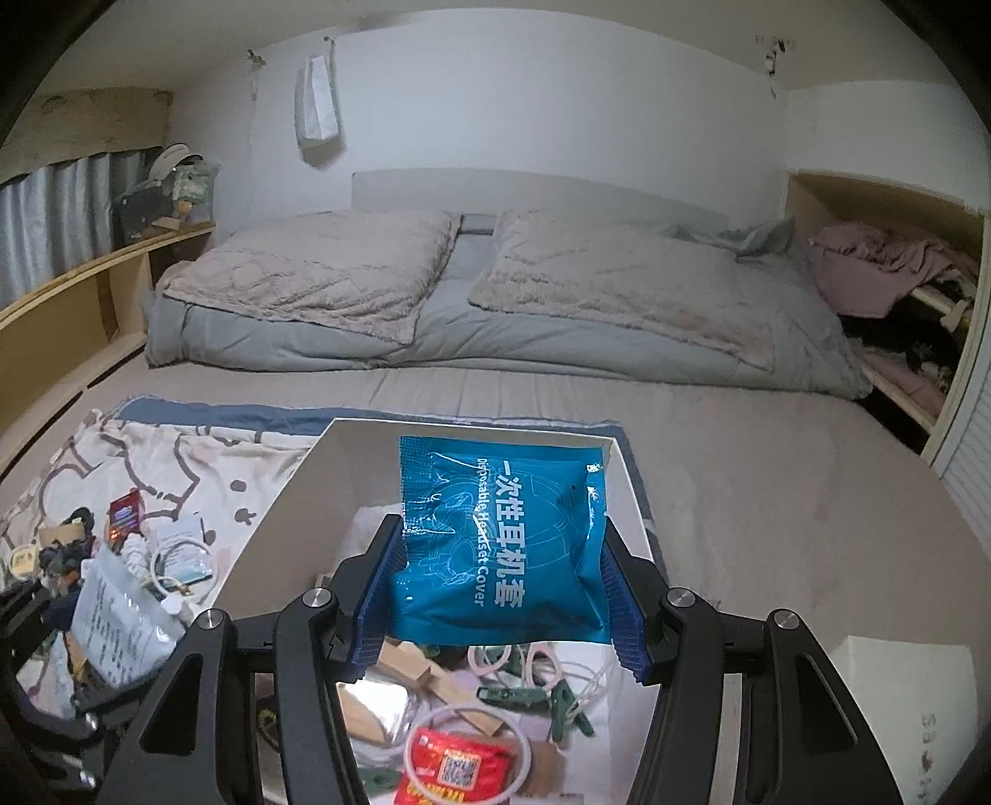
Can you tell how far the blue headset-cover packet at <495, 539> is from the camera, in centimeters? Maybe 9.7 centimeters.
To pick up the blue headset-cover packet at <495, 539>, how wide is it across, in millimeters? Looks like 57 millimeters.
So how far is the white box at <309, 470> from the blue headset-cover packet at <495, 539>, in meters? Roughly 0.251 meters in a straight line.
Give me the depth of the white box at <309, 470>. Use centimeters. 29.2 centimeters.
